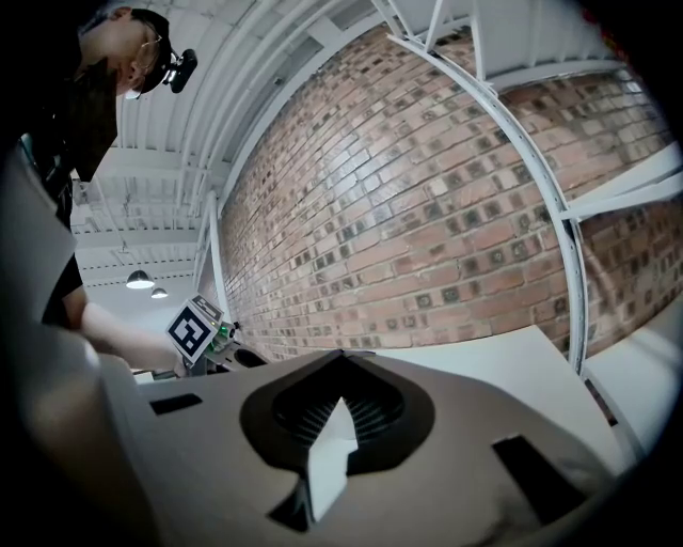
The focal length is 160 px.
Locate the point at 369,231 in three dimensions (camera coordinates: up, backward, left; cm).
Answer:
(14.3, -55.1, -9.3)

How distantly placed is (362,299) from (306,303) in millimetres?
330

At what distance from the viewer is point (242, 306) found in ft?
4.708

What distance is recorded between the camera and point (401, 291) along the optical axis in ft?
1.642

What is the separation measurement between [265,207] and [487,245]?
1.175 metres

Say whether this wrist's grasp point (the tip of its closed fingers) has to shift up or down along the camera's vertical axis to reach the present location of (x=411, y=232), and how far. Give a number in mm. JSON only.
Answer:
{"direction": "up", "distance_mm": 175}

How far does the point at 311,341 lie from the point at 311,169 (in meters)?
0.873

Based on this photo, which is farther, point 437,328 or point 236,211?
point 236,211

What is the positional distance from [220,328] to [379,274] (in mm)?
468

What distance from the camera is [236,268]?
1.456m

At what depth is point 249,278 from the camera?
124.6 cm

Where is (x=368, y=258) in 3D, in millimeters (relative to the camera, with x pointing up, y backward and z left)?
(50, -563, -90)

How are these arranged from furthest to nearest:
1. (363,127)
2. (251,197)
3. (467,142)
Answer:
(251,197) → (363,127) → (467,142)

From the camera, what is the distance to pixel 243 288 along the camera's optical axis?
135.5cm

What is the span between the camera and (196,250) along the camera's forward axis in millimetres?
2656

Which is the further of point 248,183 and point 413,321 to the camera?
point 248,183

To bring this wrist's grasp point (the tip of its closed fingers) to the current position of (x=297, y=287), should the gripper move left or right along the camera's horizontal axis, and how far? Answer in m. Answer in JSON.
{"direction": "left", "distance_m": 0.236}

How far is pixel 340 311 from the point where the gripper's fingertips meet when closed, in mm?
568

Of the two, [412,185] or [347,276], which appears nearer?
[412,185]

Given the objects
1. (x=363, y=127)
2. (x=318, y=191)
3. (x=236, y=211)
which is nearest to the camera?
(x=363, y=127)

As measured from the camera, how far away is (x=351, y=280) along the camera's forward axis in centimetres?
61.6

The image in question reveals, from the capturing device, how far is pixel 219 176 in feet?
5.134

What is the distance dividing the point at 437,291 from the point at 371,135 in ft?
1.964

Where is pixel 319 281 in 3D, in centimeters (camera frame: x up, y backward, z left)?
(-4.3, -72.2, 10.7)

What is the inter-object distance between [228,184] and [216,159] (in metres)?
0.562

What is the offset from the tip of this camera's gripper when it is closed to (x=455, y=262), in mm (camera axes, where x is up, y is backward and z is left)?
(80, -291, -320)

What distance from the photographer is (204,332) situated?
17.2 cm
